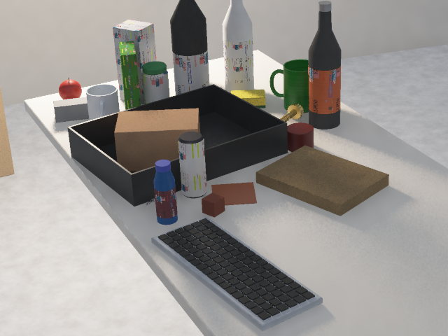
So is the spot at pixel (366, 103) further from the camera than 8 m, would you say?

no

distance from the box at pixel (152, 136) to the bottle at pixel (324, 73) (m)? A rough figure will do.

0.4

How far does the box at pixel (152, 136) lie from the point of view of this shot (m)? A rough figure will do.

2.1

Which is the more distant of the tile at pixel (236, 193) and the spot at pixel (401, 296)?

tile at pixel (236, 193)

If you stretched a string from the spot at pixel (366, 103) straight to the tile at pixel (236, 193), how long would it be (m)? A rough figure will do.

2.6

